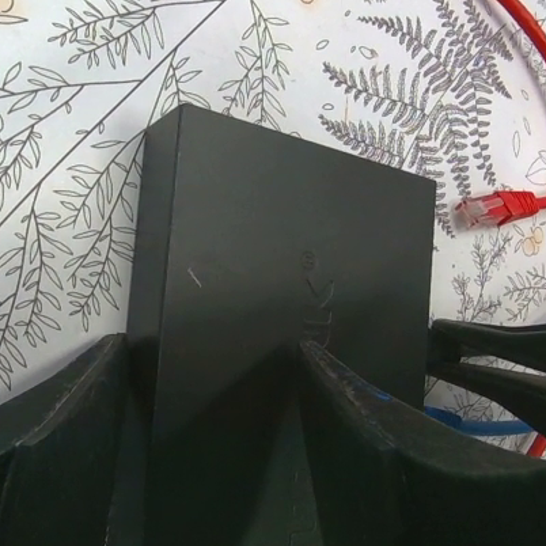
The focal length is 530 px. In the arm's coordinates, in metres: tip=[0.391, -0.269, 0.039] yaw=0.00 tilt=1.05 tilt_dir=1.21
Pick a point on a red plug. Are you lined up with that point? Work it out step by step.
Red plug: pixel (496, 208)
Spot straight below the gripper: (214, 351)
Offset right in the picture ≈ 0.142 m
Offset up in the picture ≈ 0.058 m
Picture right, in the arm's axes = (cos(yaw), sin(yaw)) = (cos(0.00), sin(0.00)) = (1.000, 0.000)
Picture up, in the arm's axes = (-sin(yaw), cos(yaw)) = (0.000, 1.000)
Move = offset right · picture right + offset up · picture up = 0.142 · (1.000, 0.000) + 0.058 · (0.000, 1.000) = (0.142, 0.058) m
Goal = tip + move = (0.391, -0.269) + (0.142, 0.058) = (0.533, -0.211) m
Distance to move = √(0.142² + 0.058²) = 0.153 m
Lined up (within 0.02 m)? 0.153 ≥ 0.02, so no
